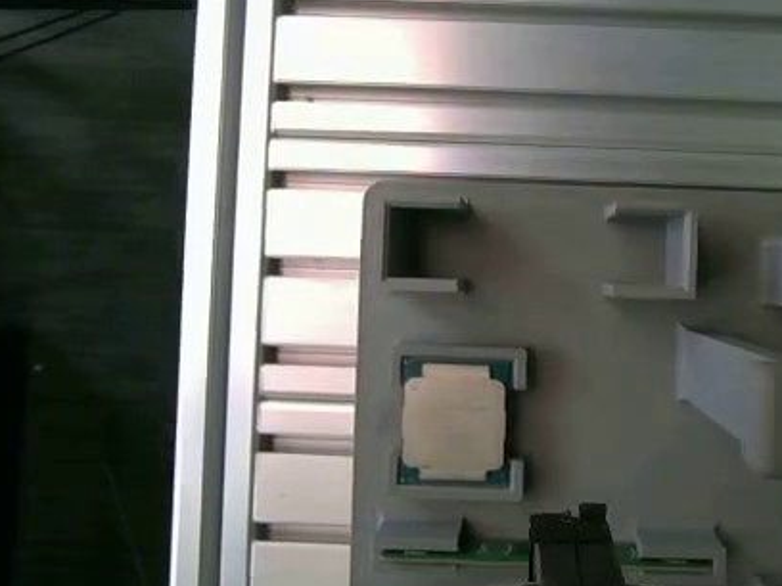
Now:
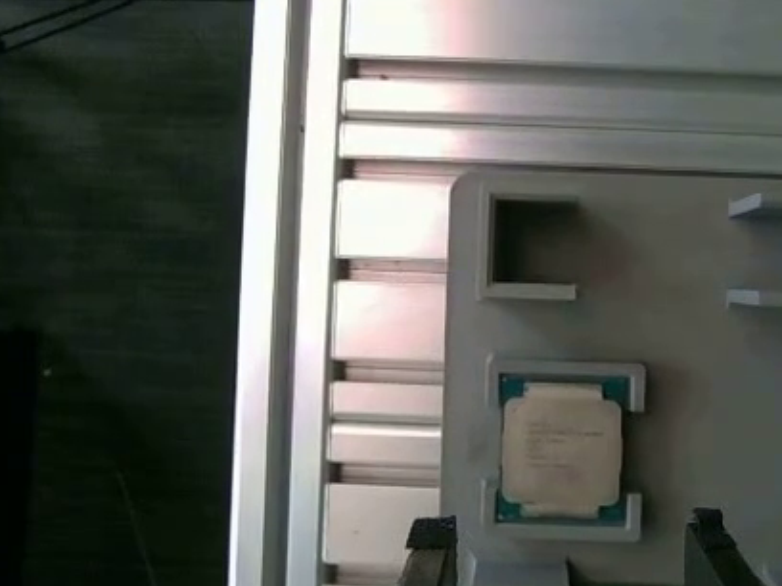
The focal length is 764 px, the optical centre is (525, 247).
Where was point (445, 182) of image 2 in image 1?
[360, 191]
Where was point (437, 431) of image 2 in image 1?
[351, 408]
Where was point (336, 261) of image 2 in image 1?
[267, 260]
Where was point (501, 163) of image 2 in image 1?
[409, 174]
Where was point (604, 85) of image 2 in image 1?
[499, 106]
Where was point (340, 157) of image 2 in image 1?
[269, 170]
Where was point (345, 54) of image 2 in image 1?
[275, 80]
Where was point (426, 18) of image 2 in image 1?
[344, 47]
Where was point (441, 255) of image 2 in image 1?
[356, 254]
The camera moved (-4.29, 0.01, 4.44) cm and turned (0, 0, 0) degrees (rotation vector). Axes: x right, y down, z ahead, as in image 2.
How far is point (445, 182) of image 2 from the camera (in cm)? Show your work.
In image 1: (360, 191)
Lens distortion: small
Without the rotation = (360, 191) rotated by (0, 0, 0) degrees = (360, 191)
Disparity in x = 360 - 445 = -85 px
Pixels from centre = 360 - 525 = -165 px
Depth = (focal length × move right - pixels from centre × move ahead) / disparity = (764 × (-4.29) - (-165) × 4.44) / (-85) = (-3277.56 - (-732.6)) / (-85) = -2544.96 / (-85) = 29.9 cm
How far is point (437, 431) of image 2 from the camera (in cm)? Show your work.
In image 1: (351, 408)
Lens distortion: small
Without the rotation = (351, 408) rotated by (0, 0, 0) degrees = (351, 408)
Disparity in x = 351 - 437 = -86 px
Pixels from centre = 351 - 525 = -174 px
Depth = (focal length × move right - pixels from centre × move ahead) / disparity = (764 × (-4.29) - (-174) × 4.44) / (-86) = (-3277.56 - (-772.56)) / (-86) = -2505 / (-86) = 29.1 cm
